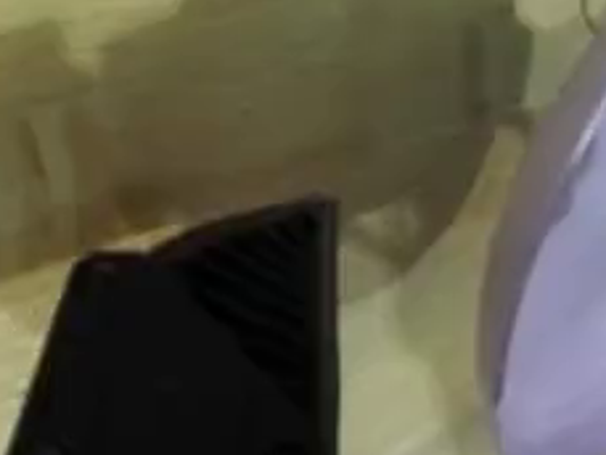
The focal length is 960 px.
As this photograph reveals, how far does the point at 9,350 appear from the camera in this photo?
0.284 metres

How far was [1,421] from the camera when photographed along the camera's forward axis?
0.290 m

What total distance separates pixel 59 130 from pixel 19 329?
59 millimetres

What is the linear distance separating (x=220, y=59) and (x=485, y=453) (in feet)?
0.936

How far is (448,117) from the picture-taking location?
15.59 inches

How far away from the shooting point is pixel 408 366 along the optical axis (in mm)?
429

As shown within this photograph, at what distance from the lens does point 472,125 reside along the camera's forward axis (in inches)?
16.07

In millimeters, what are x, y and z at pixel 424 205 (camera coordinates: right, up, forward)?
(51, 10, 402)

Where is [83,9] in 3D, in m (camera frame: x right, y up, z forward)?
(-0.061, 0.061, 0.265)

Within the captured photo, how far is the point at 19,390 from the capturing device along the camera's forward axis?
291 millimetres

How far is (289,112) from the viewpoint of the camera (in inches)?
13.04

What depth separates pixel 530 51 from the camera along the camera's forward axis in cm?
42.3

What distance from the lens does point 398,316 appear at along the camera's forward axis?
16.22 inches

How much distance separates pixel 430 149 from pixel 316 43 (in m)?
0.085

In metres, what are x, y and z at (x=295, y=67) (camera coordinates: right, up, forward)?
(-0.003, 0.055, 0.327)

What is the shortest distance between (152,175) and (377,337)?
5.72 inches
